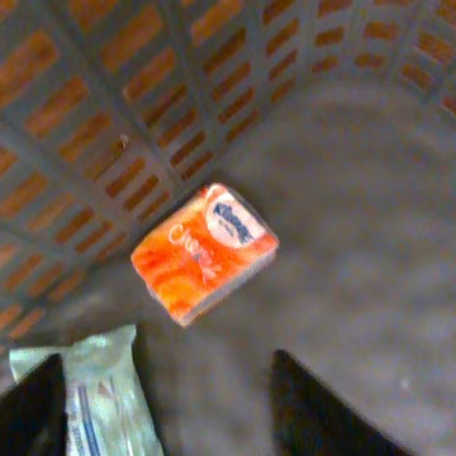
In this wrist-cam shot, is the packet near (210, 246) on the left or the right side of the fingers?
=> right
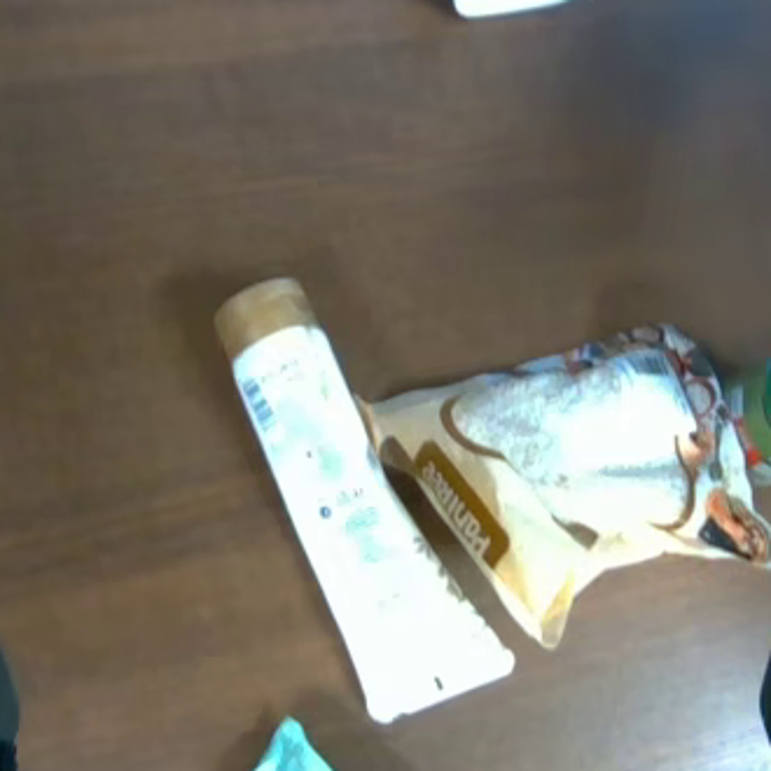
In this wrist-cam shot, is the packet near (571, 454) on the left or the right side of the fingers?
=> right
